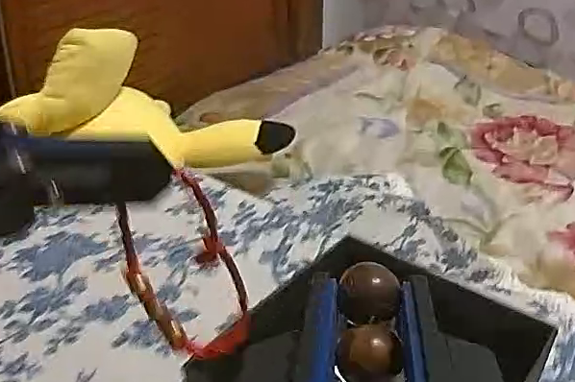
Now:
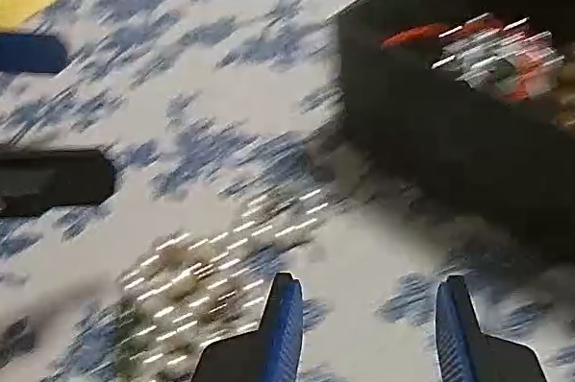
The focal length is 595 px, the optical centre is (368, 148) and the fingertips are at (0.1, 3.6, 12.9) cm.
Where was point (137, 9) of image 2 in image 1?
[51, 269]
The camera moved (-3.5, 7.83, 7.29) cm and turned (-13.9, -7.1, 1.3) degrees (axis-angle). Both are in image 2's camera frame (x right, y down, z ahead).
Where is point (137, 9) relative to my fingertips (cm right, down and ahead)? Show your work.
Match in image 1: (51, 269)
Lens distortion: too large to triangulate
Depth by eye ≈ 32.7 cm
Right of the camera ≈ -13.7 cm
Down from the camera ≈ -8.3 cm
From the fingertips = (right, down, depth) − fingertips = (-13.7, -8.3, 32.7) − (0.1, 3.6, 12.9) = (-13.8, -11.9, 19.8) cm
Would the fingertips close on that exact spot? no
